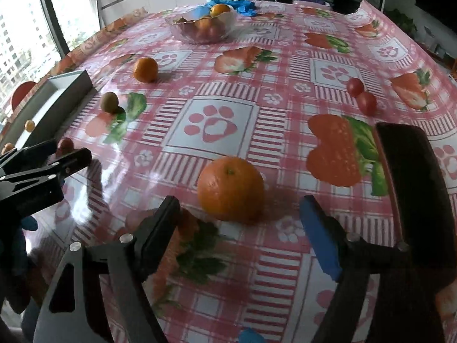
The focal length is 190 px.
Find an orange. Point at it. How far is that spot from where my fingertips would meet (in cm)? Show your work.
Where the fingertips would meet: at (240, 201), depth: about 12.9 cm
Orange: at (231, 193), depth: about 9.9 cm
Forward = object depth - fingertip depth = 9.9 - 12.9 = -3.0 cm
Right of the fingertips: about -0.5 cm
Down from the fingertips: about -1.3 cm
Straight-line distance = sqrt(forward^2 + right^2 + down^2) = sqrt((-3.0)^2 + (-0.5)^2 + (-1.3)^2) = 3.3 cm
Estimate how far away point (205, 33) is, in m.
0.266
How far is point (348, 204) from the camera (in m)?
0.117
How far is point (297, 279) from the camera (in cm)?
9.1
